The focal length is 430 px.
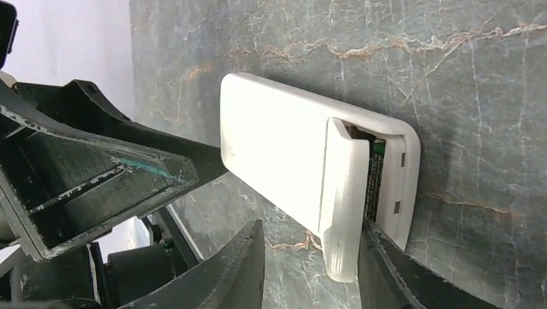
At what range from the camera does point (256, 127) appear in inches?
8.15

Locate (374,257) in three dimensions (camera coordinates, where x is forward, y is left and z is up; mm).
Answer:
(105, -25, -26)

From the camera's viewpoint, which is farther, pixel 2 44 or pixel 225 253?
pixel 2 44

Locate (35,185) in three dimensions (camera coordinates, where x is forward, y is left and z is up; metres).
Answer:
(0.227, 0.118, -0.016)

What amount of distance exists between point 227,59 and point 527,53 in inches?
8.01

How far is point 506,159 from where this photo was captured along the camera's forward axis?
4.39 inches

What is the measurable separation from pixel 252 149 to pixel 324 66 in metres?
0.055

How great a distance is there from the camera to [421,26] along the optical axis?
13.5cm

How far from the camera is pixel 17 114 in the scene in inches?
8.55

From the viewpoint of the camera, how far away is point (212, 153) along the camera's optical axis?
27.6 cm

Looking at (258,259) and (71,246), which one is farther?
(71,246)

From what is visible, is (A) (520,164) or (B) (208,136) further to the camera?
(B) (208,136)

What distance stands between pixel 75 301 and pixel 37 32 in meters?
0.388

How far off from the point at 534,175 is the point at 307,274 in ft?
0.444

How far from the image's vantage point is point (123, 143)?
0.734ft

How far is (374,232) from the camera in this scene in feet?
0.410

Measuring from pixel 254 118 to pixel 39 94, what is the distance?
14.7cm

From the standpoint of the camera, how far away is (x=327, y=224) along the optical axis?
6.13 inches

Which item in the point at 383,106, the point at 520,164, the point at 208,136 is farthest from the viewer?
the point at 208,136

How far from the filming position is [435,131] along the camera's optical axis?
0.133 meters

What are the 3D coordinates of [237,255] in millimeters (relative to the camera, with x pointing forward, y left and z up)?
(109, 9, -25)

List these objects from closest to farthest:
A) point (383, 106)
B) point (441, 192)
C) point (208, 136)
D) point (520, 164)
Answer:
point (520, 164)
point (441, 192)
point (383, 106)
point (208, 136)
